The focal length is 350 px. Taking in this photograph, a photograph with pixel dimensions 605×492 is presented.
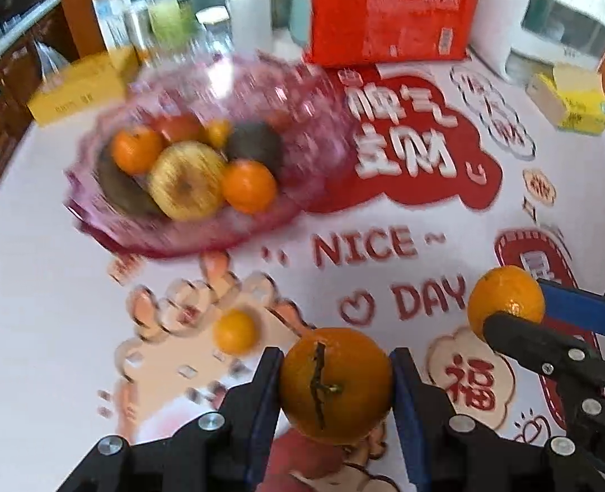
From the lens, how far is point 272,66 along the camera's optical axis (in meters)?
0.352

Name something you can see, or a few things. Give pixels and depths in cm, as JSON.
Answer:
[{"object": "pink faceted plastic dish", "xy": [311, 144], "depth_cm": 32.2}, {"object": "small loose tangerine", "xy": [235, 332], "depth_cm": 23.3}, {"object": "printed red-and-white tabletop", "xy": [54, 340], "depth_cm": 25.2}, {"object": "dark stem scar", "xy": [336, 385], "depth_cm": 9.2}]

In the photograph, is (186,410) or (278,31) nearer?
(186,410)

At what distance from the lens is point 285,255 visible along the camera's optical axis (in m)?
0.296

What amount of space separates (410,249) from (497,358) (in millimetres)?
125

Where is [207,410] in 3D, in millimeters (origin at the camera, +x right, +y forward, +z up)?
(-73, 227, -119)

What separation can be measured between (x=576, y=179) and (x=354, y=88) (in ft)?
1.099

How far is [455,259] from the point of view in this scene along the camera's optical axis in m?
0.293

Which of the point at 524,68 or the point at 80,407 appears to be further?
the point at 524,68

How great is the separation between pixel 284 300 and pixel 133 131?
19.3cm

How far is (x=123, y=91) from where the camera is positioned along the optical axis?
1.420 ft

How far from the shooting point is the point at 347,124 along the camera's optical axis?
284 mm

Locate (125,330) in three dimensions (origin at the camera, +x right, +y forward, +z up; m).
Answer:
(-0.152, 0.259, -0.069)

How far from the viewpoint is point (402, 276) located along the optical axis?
28.4 centimetres

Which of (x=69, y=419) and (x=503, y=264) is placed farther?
(x=503, y=264)

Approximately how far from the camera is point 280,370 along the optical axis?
4.07 inches

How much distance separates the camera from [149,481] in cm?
6.1

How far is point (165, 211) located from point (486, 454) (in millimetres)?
284
